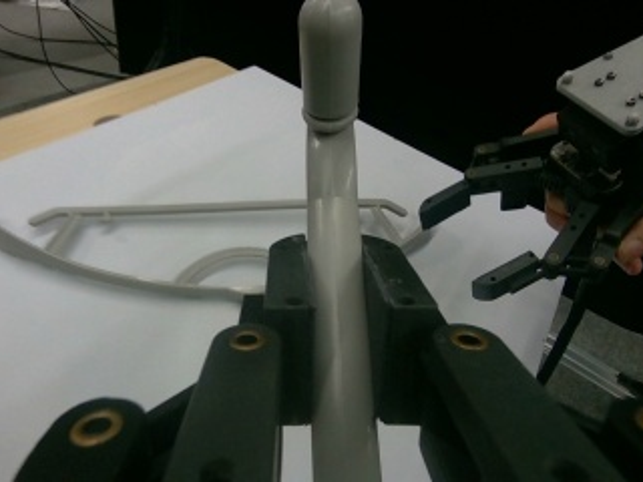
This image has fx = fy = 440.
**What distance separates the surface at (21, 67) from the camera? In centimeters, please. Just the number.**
160.4

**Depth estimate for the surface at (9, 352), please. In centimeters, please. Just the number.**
27.3

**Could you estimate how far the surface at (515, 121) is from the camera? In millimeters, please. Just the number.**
957

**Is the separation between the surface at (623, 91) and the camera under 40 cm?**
Yes

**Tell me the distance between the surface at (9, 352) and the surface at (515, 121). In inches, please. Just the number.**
38.6

